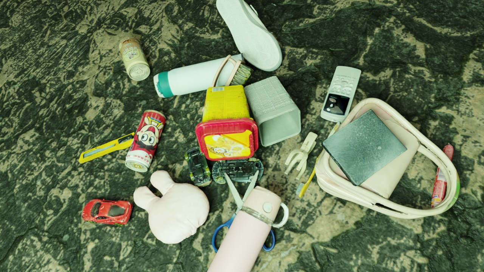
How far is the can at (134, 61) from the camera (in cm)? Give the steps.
Edges: (127, 37), (141, 80)
Real span ~ 11.9 cm
Span in the image = sqrt((141 - 127)**2 + (80 - 37)**2) = 45 px
Focal length ~ 350 px
Distance from the camera = focal length * real span / span in the image = 350 * 11.9 / 45 = 92.6 cm
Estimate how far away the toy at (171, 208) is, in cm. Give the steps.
Edges: (152, 173), (201, 225)
Real span ~ 14.0 cm
Span in the image = sqrt((201 - 152)**2 + (225 - 173)**2) = 71 px
Distance from the camera = focal length * real span / span in the image = 350 * 14.0 / 71 = 69.0 cm
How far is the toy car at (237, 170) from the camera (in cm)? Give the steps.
Edges: (211, 173), (263, 168)
Real span ~ 10.6 cm
Span in the image = sqrt((263 - 211)**2 + (173 - 168)**2) = 52 px
Distance from the camera = focal length * real span / span in the image = 350 * 10.6 / 52 = 71.3 cm
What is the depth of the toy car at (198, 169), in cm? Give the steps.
Edges: (191, 148), (204, 186)
Real span ~ 8.4 cm
Span in the image = sqrt((204 - 191)**2 + (186 - 148)**2) = 40 px
Distance from the camera = focal length * real span / span in the image = 350 * 8.4 / 40 = 73.5 cm
